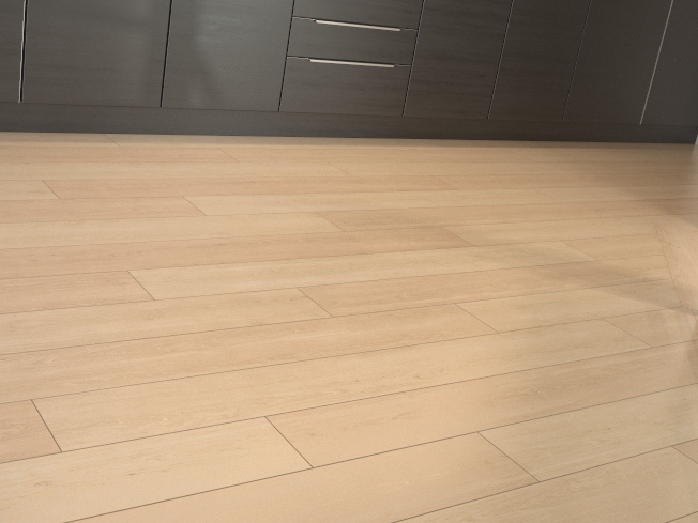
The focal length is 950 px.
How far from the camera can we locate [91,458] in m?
1.58

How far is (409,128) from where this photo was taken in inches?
168

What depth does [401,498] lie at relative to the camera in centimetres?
161

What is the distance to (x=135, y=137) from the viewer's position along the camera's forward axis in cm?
352

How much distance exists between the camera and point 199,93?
141 inches

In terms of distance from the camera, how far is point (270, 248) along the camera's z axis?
264 centimetres

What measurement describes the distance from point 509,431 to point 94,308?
3.06 feet

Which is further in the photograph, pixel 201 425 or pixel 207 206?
pixel 207 206

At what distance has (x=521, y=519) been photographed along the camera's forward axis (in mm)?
1605

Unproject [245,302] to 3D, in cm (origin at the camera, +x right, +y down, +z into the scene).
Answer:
(-24, 10, 227)

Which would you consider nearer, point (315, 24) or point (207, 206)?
point (207, 206)

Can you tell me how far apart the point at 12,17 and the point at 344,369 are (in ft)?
6.13

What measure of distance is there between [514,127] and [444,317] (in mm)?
2432

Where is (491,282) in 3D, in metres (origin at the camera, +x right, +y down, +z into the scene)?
(0.40, 0.06, 2.67)

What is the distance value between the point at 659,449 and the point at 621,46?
10.7ft

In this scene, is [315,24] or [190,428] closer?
[190,428]

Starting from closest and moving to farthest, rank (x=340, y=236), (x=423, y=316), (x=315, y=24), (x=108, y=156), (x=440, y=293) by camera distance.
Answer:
(x=423, y=316), (x=440, y=293), (x=340, y=236), (x=108, y=156), (x=315, y=24)

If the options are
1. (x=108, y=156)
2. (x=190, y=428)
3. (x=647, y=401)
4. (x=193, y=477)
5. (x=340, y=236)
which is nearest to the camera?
(x=193, y=477)

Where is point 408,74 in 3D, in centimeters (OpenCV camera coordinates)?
(26, -81, 408)

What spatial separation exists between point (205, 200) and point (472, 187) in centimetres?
115

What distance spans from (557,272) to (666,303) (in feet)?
1.08

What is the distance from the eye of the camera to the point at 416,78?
13.5 feet

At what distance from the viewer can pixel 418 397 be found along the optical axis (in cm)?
196
